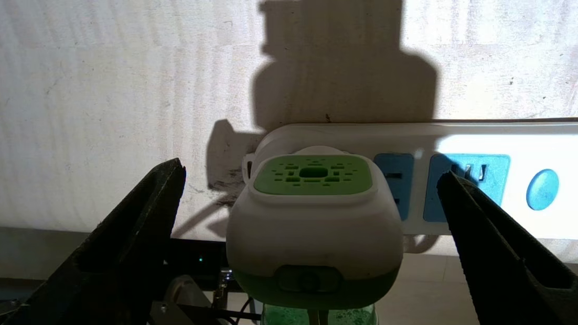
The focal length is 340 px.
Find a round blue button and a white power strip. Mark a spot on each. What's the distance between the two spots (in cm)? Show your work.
Round blue button: pixel (545, 184), depth ~ 15.0 cm
White power strip: pixel (573, 148), depth ~ 14.4 cm
Difference across the image ~ 1.7 cm
Depth difference = 15.0 - 14.4 = 0.6 cm
Distance = sqrt(difference across the image**2 + depth difference**2) = sqrt(1.7**2 + 0.6**2) = 1.8 cm
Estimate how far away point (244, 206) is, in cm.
8.8
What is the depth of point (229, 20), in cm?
18.4
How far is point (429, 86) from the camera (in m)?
0.179
